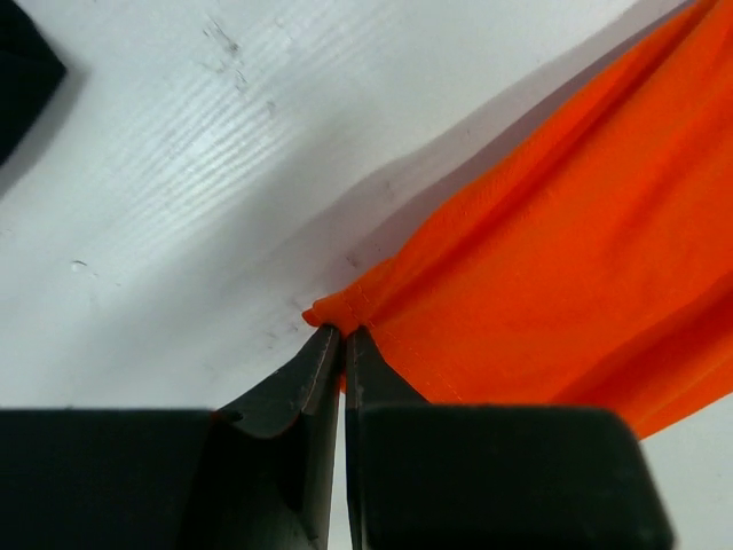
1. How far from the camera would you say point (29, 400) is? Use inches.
around 7.2 inches
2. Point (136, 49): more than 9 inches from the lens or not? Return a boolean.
false
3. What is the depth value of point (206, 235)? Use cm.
around 16.7 centimetres
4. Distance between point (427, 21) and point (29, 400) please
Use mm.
around 212 millimetres
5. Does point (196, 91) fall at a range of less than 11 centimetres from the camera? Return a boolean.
false
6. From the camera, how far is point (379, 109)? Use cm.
around 15.8 centimetres
